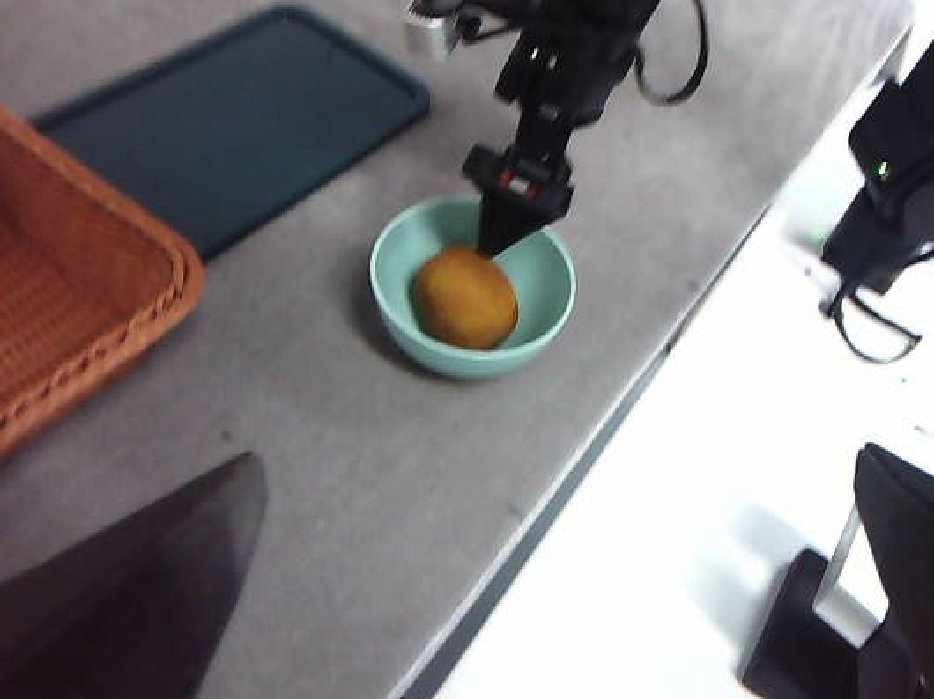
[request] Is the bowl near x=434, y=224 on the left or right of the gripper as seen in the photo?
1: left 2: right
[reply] 1
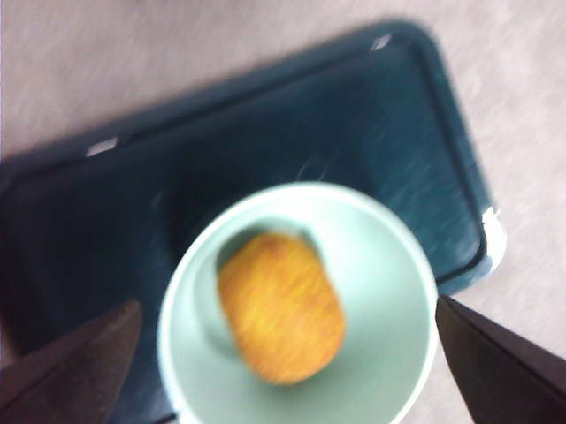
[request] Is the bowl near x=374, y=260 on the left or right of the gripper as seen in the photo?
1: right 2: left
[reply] 1
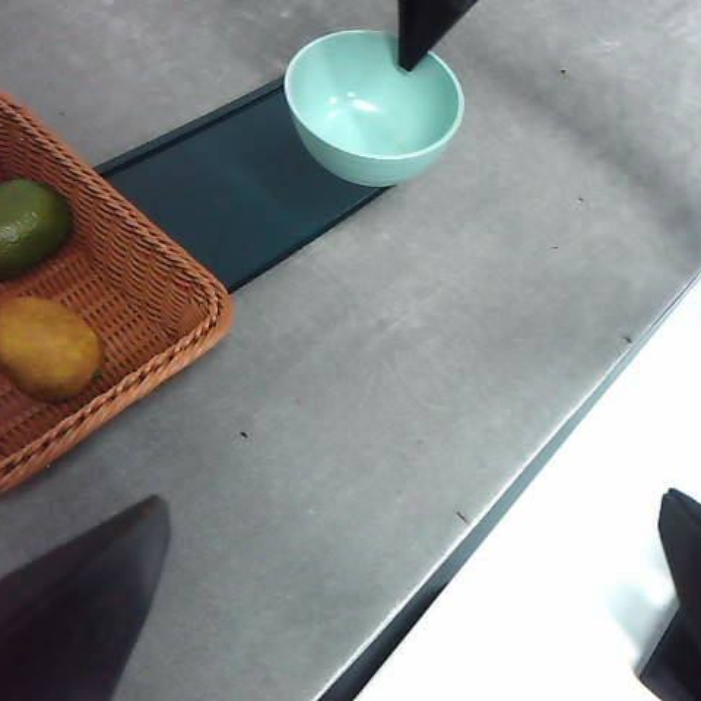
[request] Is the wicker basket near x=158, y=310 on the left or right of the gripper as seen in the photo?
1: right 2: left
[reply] 2
